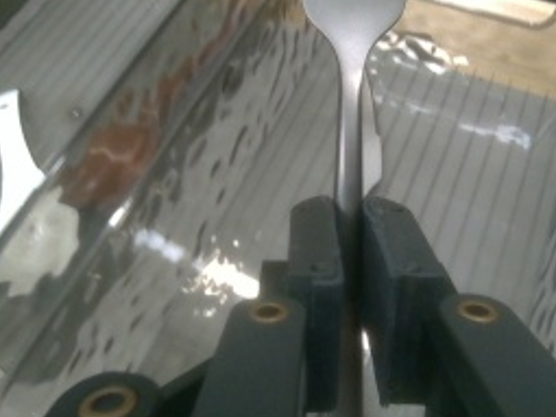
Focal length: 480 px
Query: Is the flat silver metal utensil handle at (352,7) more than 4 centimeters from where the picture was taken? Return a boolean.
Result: True
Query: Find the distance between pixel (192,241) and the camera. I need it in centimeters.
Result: 21.4 centimeters.
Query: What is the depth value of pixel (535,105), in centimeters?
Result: 25.2 centimeters.
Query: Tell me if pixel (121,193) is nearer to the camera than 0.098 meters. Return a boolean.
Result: False
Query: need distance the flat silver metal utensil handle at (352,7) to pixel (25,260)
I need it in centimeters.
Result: 14.4 centimeters.
